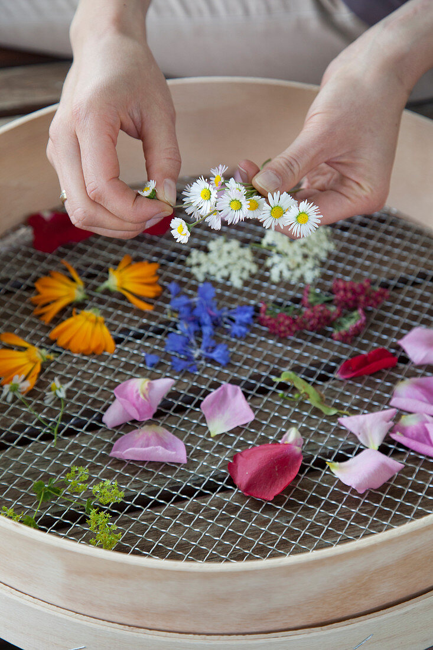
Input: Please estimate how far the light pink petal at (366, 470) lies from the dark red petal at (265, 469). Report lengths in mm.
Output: 61 millimetres
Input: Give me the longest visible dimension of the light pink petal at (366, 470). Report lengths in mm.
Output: 42 millimetres
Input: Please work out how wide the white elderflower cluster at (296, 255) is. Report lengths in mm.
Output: 53 millimetres
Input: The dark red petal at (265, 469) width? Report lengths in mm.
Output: 43 millimetres
